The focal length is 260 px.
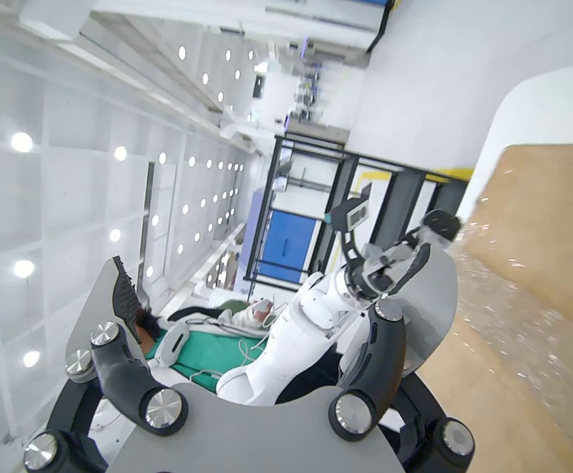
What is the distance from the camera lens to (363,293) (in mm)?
403

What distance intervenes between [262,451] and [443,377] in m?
0.464

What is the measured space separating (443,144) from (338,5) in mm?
3086

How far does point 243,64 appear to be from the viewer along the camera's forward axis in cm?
544.2

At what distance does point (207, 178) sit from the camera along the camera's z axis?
6310mm

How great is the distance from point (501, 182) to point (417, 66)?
2569 millimetres

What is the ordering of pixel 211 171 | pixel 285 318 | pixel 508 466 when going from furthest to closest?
pixel 211 171 → pixel 285 318 → pixel 508 466

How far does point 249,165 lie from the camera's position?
21.567 ft

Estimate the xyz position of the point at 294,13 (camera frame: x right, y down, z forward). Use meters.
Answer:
(0.098, -3.038, 3.355)

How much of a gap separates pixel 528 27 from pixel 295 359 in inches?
69.62

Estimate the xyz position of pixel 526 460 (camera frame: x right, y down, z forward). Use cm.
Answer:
(25.4, 23.6, 25.0)

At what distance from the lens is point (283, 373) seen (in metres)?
0.533

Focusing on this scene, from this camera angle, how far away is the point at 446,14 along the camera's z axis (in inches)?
74.66

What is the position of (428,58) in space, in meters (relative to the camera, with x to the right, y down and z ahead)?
(1.183, -1.482, 2.098)

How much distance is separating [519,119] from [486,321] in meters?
0.291

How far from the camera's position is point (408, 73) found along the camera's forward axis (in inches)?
97.23

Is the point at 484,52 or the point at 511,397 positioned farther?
the point at 484,52

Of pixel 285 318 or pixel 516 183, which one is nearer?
pixel 516 183

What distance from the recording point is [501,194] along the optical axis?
14.70 inches

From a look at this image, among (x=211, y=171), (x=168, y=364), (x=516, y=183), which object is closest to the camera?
(x=516, y=183)

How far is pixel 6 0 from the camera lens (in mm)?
1826

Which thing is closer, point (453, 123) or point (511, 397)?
point (511, 397)

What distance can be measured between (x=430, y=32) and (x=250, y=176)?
5.067m
